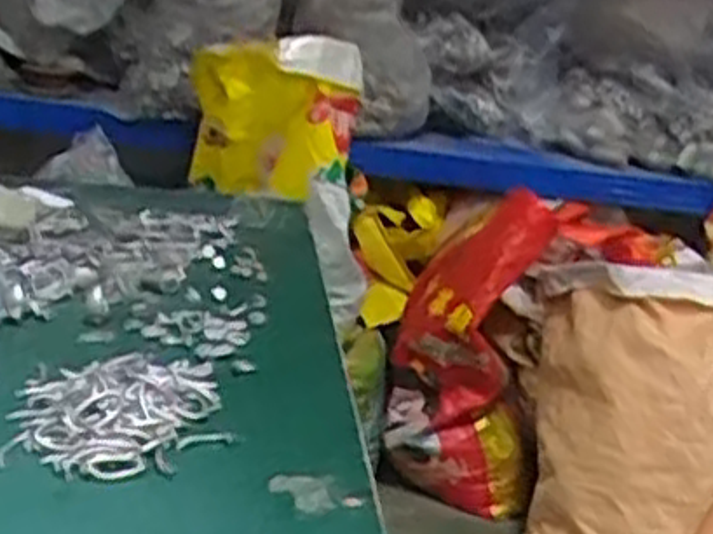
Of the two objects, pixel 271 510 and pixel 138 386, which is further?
pixel 138 386

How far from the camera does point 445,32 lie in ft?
6.67

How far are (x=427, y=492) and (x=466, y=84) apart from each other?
74.7 cm

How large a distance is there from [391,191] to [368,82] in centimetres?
22.0

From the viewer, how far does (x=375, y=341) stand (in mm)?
2007

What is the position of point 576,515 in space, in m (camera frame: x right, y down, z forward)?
(0.339, 0.384, 1.731)

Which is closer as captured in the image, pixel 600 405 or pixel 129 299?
pixel 129 299

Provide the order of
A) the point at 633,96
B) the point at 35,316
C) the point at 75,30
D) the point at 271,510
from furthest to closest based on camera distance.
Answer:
the point at 633,96 > the point at 75,30 > the point at 35,316 > the point at 271,510

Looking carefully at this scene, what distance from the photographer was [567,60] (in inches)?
85.65

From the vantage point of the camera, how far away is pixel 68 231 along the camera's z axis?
82.9 cm

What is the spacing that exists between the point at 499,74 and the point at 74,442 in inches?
66.18

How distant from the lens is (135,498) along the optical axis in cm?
51.8

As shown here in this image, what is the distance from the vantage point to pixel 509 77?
2.12 metres

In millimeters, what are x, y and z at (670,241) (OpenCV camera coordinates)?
(605, -49, 2177)

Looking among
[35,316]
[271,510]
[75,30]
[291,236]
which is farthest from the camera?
[75,30]

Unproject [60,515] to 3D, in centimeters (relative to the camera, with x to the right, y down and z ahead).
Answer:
(-13.5, 11.3, 50.0)

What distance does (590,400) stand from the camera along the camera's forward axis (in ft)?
5.84

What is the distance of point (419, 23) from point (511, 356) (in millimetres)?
621

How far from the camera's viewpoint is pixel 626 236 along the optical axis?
2144mm

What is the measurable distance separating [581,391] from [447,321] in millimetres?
268

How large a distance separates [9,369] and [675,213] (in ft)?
5.91

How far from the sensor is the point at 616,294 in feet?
5.67

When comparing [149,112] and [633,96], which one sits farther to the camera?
[633,96]
